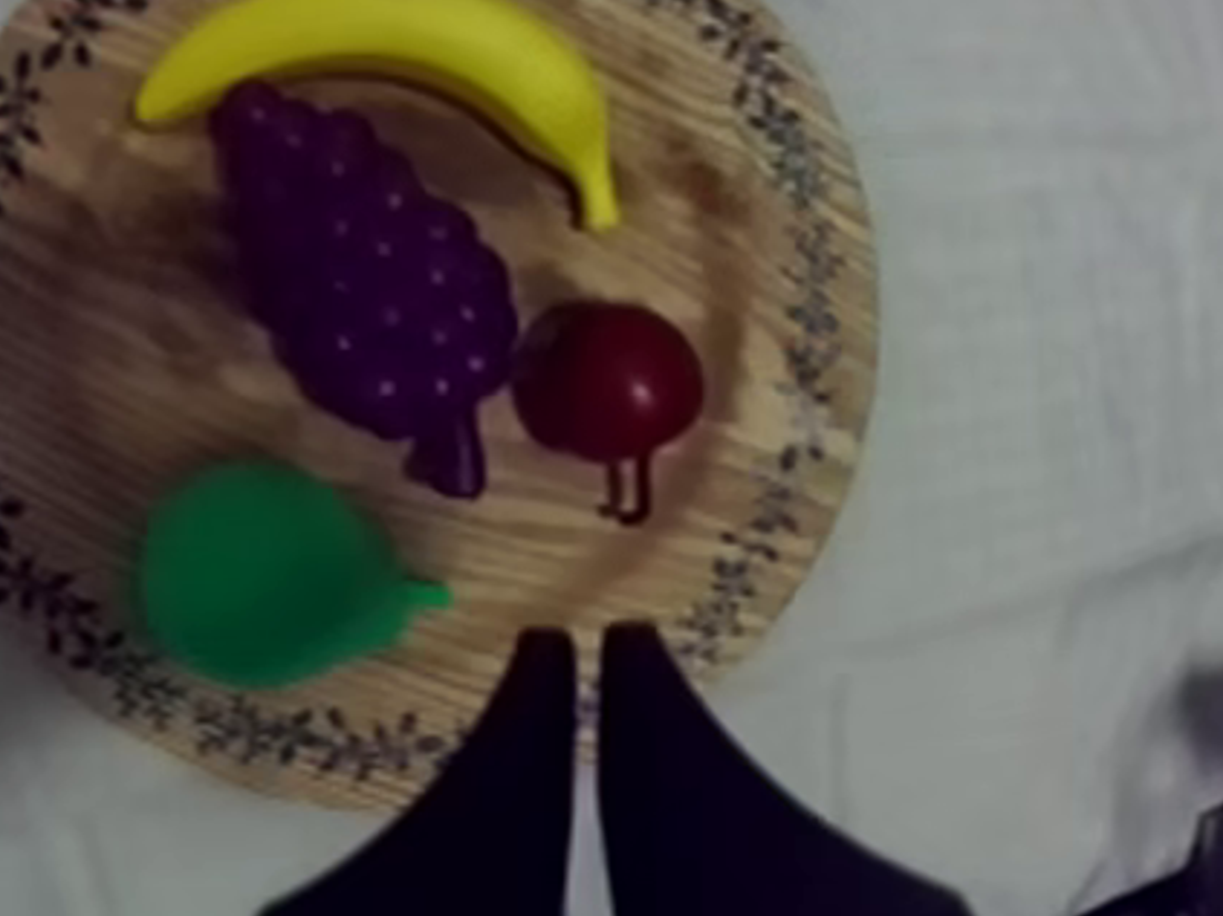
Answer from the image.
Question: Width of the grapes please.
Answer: 7 cm

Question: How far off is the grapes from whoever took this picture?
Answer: 31 cm

